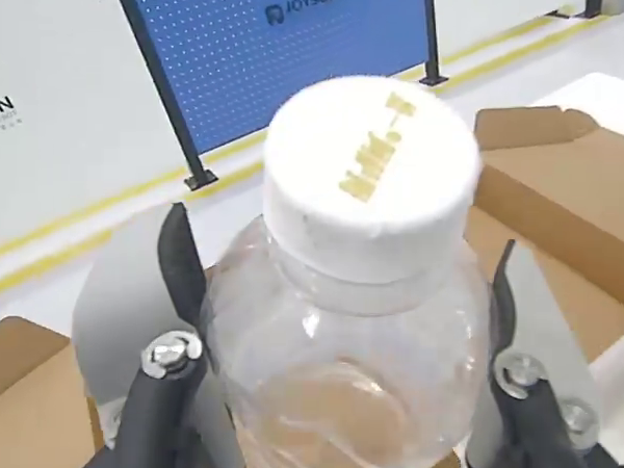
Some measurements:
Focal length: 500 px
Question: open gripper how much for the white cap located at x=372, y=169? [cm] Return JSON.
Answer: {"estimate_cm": 3.3}

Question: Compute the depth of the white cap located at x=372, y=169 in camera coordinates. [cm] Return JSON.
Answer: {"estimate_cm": 7.9}

